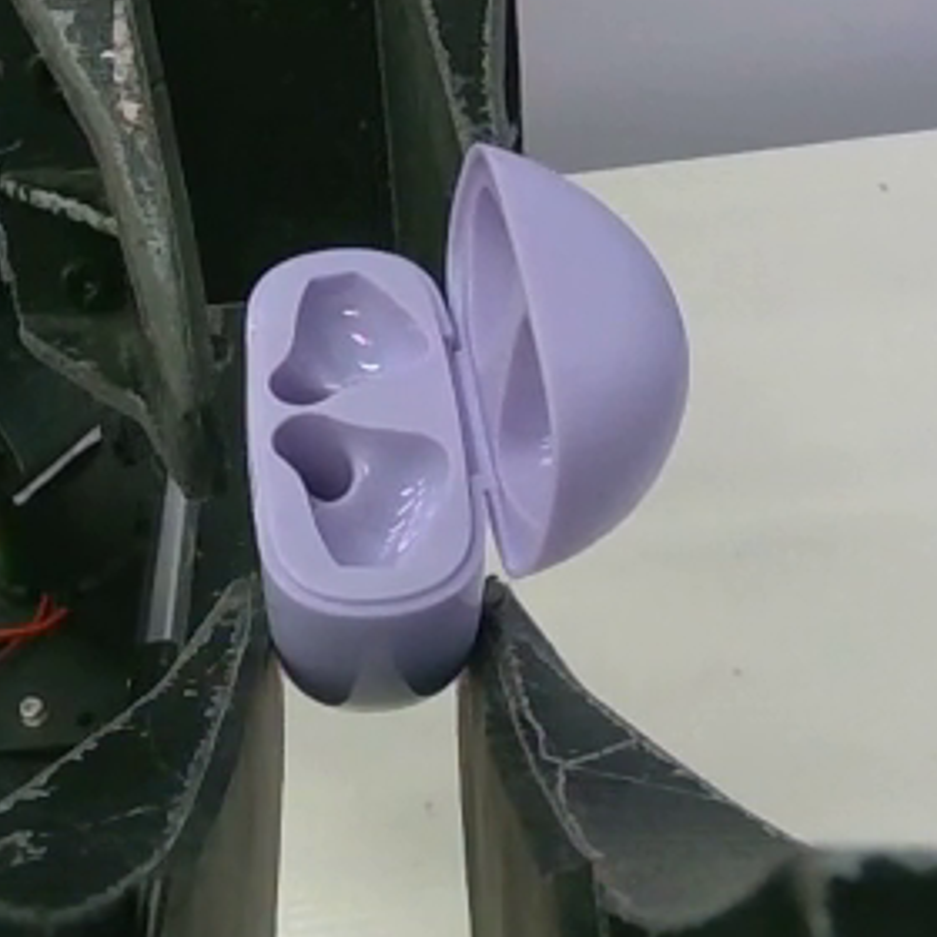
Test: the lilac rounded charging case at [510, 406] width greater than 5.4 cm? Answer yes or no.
No

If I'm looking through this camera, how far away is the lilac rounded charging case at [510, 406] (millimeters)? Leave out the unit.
119

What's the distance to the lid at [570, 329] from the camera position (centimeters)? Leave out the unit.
10.9

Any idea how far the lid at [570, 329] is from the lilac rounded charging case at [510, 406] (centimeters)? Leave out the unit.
1.3

